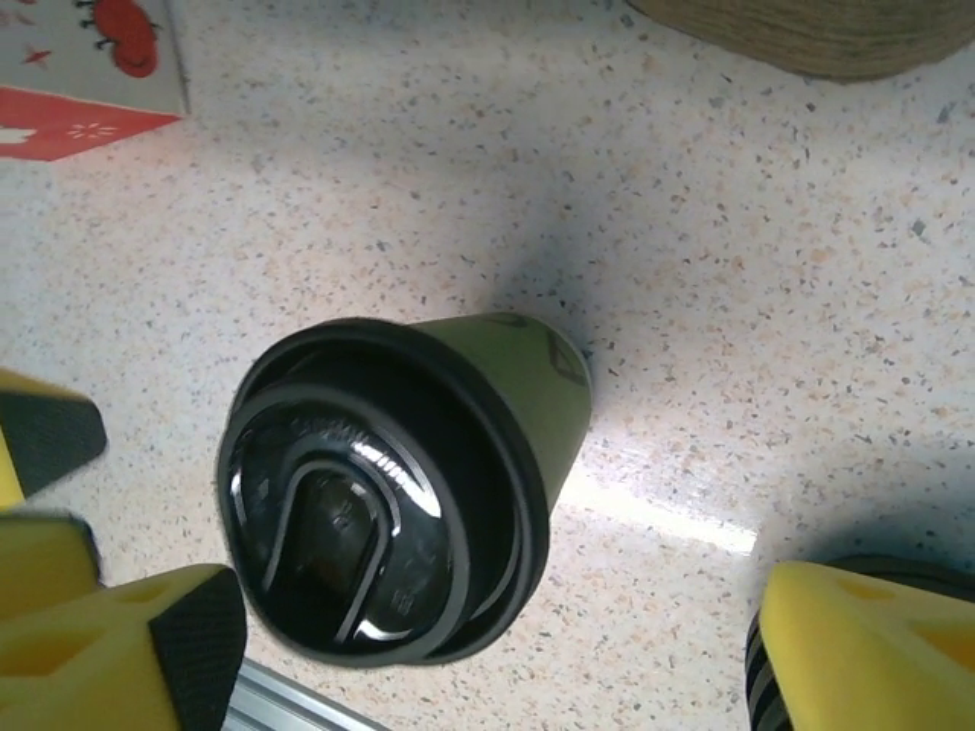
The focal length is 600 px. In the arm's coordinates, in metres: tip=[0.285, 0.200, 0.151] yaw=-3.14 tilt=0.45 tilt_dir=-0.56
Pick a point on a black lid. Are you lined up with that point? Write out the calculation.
Black lid: at (387, 518)
Where the gripper would land: (643, 384)
Error right in the image ≈ -0.034 m
Error up in the image ≈ -0.004 m
Image right, in the arm's axes = (cos(yaw), sin(yaw)) = (cos(-3.14), sin(-3.14)) = (-1.000, -0.002)
Image up, in the arm's axes = (-sin(yaw), cos(yaw)) = (0.002, -1.000)
Move = error right × image right + error up × image up = -0.034 × (-1.000, -0.002) + (-0.004) × (0.002, -1.000) = (0.034, 0.004) m
Target = tip + move = (0.285, 0.200) + (0.034, 0.004) = (0.319, 0.204) m
Length of the move = √(0.034² + 0.004²) = 0.034 m
Lined up (within 0.02 m)? 0.034 ≥ 0.02, so no
